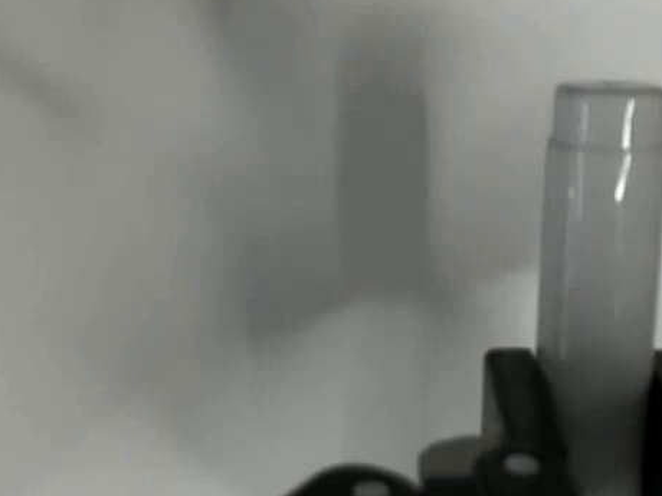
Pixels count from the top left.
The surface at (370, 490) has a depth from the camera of 11.9 centimetres.
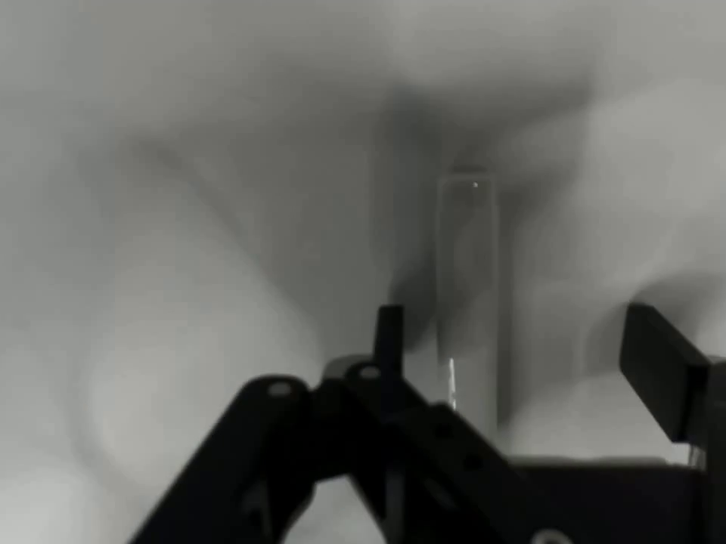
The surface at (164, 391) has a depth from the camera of 17.9 centimetres.
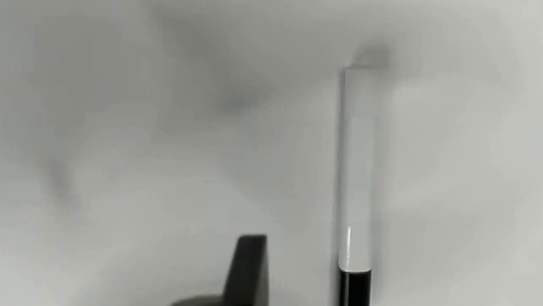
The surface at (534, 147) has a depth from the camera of 31.4 centimetres.
